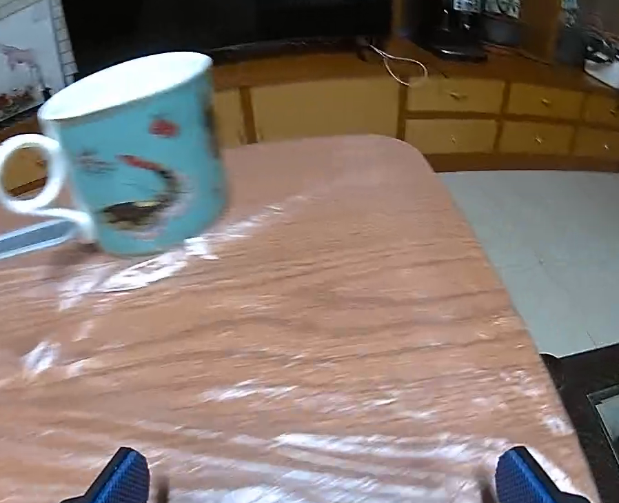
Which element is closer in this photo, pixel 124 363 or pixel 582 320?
pixel 124 363

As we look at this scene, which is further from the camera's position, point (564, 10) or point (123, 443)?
point (564, 10)

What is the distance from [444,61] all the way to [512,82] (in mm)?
297

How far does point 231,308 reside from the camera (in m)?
0.17

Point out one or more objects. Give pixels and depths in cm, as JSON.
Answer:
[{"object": "teal mug", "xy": [139, 156], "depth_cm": 16.8}]

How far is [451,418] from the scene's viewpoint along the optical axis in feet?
0.42

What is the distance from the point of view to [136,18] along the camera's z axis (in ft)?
4.30

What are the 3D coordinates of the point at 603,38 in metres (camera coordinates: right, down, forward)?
(1.364, -1.124, 1.506)

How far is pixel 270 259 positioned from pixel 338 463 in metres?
0.10

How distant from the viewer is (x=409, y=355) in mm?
148

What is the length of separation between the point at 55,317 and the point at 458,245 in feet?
0.64

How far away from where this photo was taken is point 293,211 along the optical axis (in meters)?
0.22

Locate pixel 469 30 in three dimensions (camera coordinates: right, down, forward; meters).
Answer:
(0.622, -0.939, 1.487)

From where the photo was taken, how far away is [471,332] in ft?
0.51

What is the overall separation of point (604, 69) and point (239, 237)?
2178mm

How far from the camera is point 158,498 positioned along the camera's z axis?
0.363ft

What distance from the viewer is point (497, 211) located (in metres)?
1.53

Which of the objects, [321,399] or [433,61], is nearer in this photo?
[321,399]
